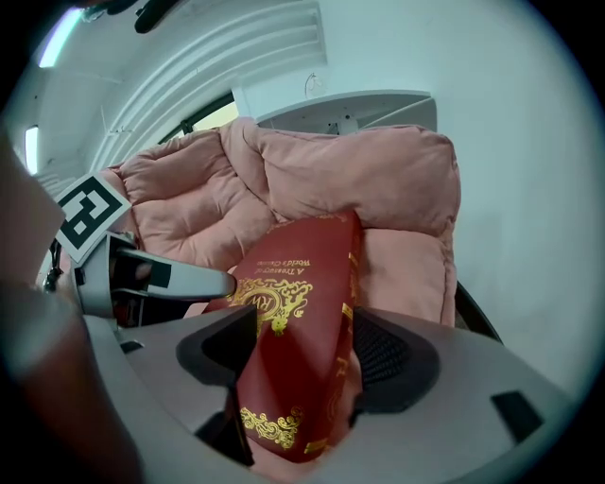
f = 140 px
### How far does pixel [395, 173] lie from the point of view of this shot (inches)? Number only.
6

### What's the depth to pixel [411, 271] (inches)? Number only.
5

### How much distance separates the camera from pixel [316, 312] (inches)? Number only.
4

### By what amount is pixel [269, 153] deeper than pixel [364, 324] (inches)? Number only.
9

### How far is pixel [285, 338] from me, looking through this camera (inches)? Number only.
4

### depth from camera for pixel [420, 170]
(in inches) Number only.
6

